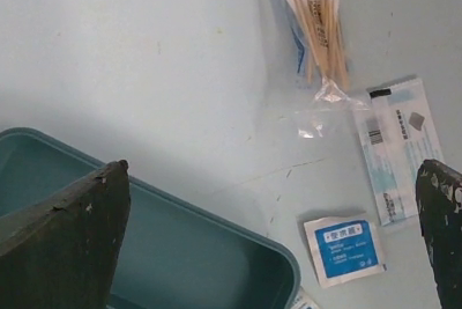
Answer: to be horizontally centred in the photo, the plastic-wrapped white packet @ (342, 237) moves left.
Which way the plastic-wrapped white packet @ (342, 237) moves to reach the teal divided tray @ (206, 280), left or right in the image: left.
